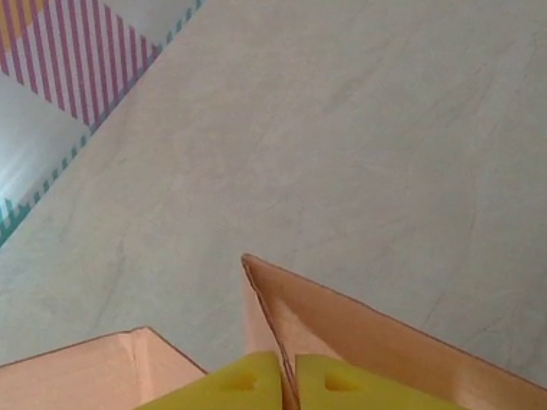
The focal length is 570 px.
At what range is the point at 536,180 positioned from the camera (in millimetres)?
224

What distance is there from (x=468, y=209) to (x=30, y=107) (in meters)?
0.345

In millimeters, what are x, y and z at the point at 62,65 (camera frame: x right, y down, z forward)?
(-162, -107, 431)

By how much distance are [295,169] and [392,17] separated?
0.330ft

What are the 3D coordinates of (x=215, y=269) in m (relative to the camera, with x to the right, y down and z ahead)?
(-0.031, 0.034, 0.308)

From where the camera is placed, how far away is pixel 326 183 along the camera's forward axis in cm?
28.7

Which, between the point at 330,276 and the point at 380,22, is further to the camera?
the point at 380,22

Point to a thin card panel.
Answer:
(412, 357)

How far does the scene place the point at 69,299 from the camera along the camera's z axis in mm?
372

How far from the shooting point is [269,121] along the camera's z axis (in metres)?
0.330

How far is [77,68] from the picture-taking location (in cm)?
43.8

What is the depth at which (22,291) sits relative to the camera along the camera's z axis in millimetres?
410

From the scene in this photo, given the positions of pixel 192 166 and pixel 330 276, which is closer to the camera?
pixel 330 276

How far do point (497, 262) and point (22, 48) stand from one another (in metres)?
0.359

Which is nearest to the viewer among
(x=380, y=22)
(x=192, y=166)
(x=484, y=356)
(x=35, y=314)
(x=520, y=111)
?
(x=484, y=356)

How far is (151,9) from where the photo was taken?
0.443 metres

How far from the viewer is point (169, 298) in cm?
31.9

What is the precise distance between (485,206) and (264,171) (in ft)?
0.416
